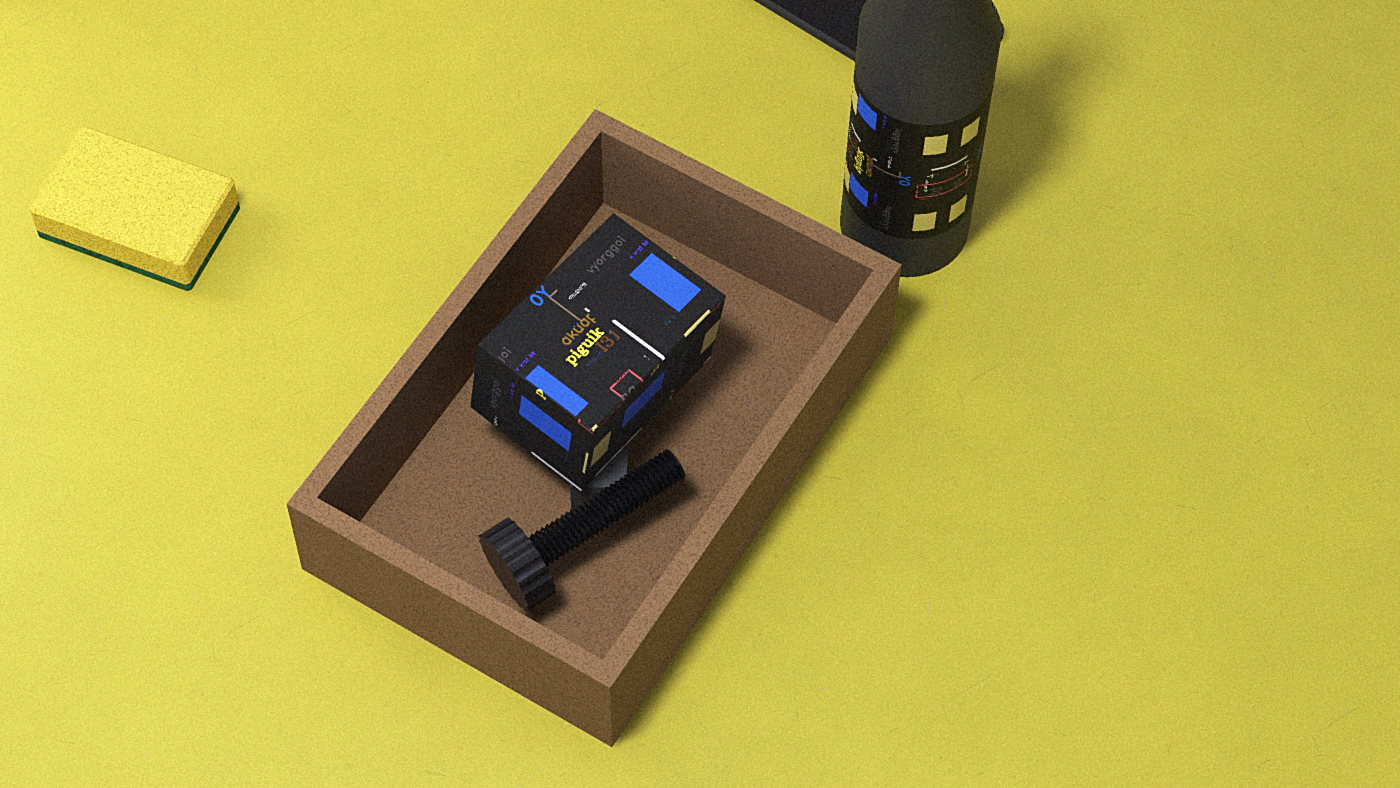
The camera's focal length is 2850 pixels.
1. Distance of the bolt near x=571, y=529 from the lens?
Looks like 1.52 metres.
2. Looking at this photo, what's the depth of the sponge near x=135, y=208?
Somewhere near 1.64 metres.
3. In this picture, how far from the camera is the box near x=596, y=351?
Maybe 1.50 metres.
